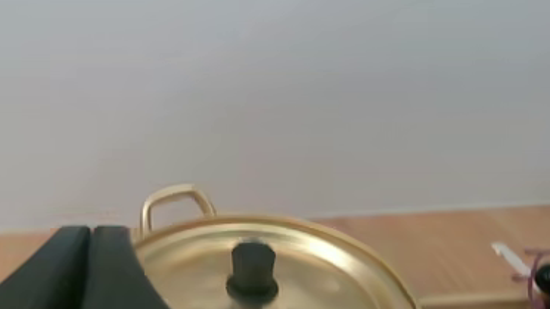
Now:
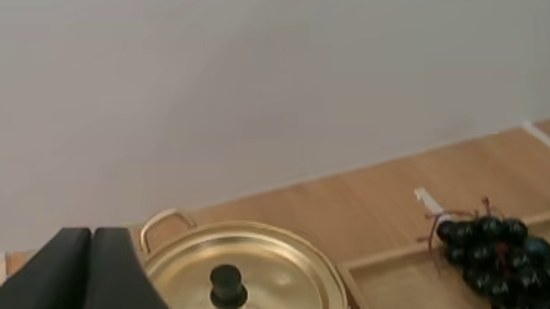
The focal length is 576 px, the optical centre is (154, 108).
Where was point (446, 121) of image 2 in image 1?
[533, 173]
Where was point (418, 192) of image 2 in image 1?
[496, 246]
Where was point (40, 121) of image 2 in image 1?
[50, 67]
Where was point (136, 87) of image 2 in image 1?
[170, 47]
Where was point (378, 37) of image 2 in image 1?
[466, 44]
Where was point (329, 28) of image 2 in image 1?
[410, 20]
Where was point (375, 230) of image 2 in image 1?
[441, 277]
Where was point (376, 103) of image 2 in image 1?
[452, 131]
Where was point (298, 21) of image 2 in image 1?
[375, 3]
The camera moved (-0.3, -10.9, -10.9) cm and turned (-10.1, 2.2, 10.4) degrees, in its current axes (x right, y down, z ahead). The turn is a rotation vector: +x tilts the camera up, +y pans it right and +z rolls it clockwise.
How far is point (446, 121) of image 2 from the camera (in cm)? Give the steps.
Same point in image 1: (533, 173)
Lens distortion: small
With the camera's turn undone = (533, 173) rotated by (10.1, -2.2, -10.4) degrees = (501, 5)
Disparity in y = 5 - 121 = -116 px
Pixels from centre = 5 - 108 = -103 px
Depth = (focal length * move down - pixels from centre * move ahead) / disparity = (576 * (-10.9) - (-103) * (-10.9)) / (-116) = (-6278.4 - 1122.7) / (-116) = -7401.1 / (-116) = 63.8 cm
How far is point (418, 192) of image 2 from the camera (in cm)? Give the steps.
Same point in image 1: (496, 246)
Lens distortion: small
With the camera's turn undone = (496, 246) rotated by (10.1, -2.2, -10.4) degrees = (471, 82)
Disparity in y = 82 - 192 = -110 px
Pixels from centre = 82 - 108 = -26 px
Depth = (focal length * move down - pixels from centre * move ahead) / disparity = (576 * (-10.9) - (-26) * (-10.9)) / (-110) = (-6278.4 - 283.4) / (-110) = -6561.8 / (-110) = 59.7 cm
